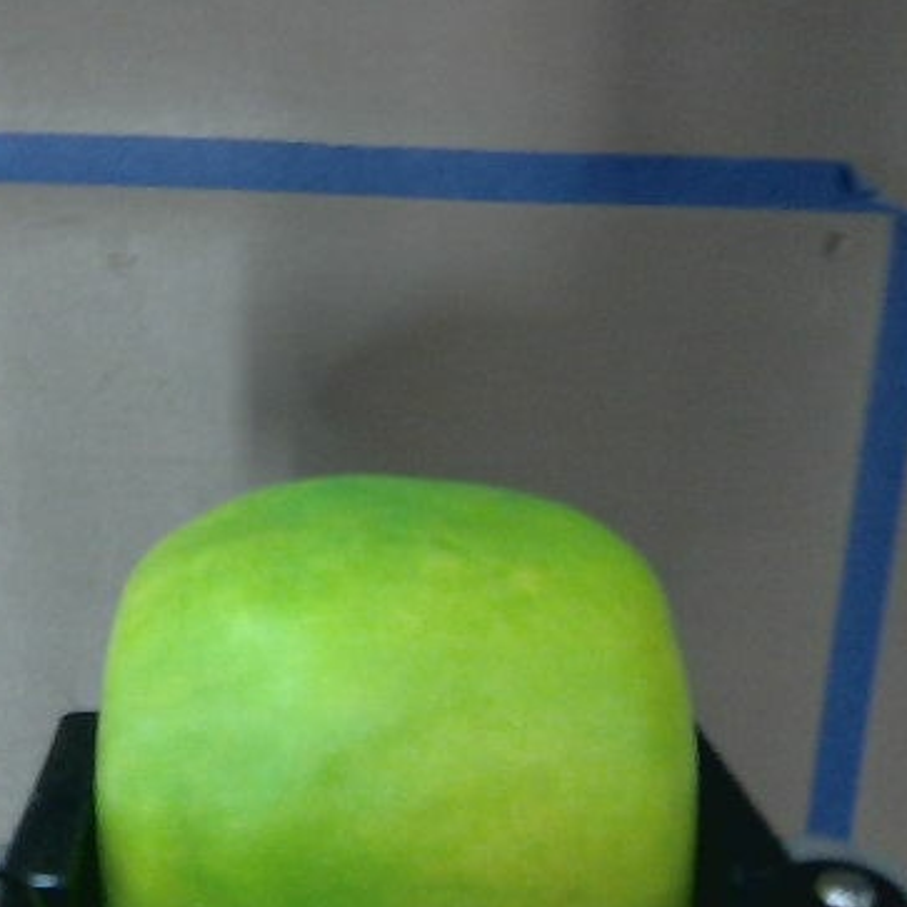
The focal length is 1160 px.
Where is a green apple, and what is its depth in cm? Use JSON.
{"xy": [396, 710], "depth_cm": 11.9}
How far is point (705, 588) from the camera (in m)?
0.242
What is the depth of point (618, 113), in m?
0.225
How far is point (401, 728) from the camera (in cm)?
11.8
